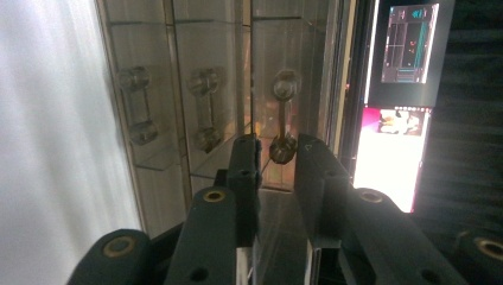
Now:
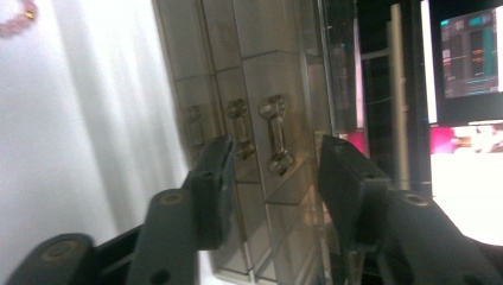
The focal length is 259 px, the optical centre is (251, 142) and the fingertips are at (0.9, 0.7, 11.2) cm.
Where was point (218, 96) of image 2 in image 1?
[176, 57]
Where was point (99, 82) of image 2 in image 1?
out of view
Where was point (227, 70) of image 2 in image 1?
[193, 22]
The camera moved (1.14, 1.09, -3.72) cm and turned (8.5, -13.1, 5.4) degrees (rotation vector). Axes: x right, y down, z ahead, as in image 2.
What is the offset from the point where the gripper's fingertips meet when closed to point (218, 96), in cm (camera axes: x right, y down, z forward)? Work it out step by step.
Match in image 1: (176, 57)
Lens distortion: small
Without the rotation = (176, 57) rotated by (-8.5, 13.1, -5.4) degrees = (233, 105)
Shift in x = 233 - 218 = 15 px
Pixels from centre = 233 - 251 = -18 px
Depth = (focal length * move right - pixels from centre * move ahead) / shift = (259 * 1.14 - (-18) * (-3.72)) / 15 = (295.26 - 66.96) / 15 = 228.3 / 15 = 15.2 cm
Right of the camera = (x - centre x) * depth / focal length = (218 - 251) * 15.2 / 259 = -1.9 cm
Down from the camera = (y - centre y) * depth / focal length = (96 - 142) * 15.2 / 259 = -2.7 cm
Offset = (right, down, depth) - fingertips = (-1.9, -2.7, 15.2) - (0.9, 0.7, 11.2) = (-2.8, -3.4, 4.0) cm
Between the fingers? no
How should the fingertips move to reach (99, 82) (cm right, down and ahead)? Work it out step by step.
Match in image 1: out of view, so can't triangulate
Depth by eye ~ 13.5 cm
Right of the camera = (x - centre x) * depth / focal length = (99 - 251) * 13.5 / 259 = -7.9 cm
Down from the camera = (y - centre y) * depth / focal length = (82 - 142) * 13.5 / 259 = -3.1 cm
Offset = (right, down, depth) - fingertips = (-7.9, -3.1, 13.5) - (0.9, 0.7, 11.2) = (-8.8, -3.8, 2.3) cm
Between the fingers? no
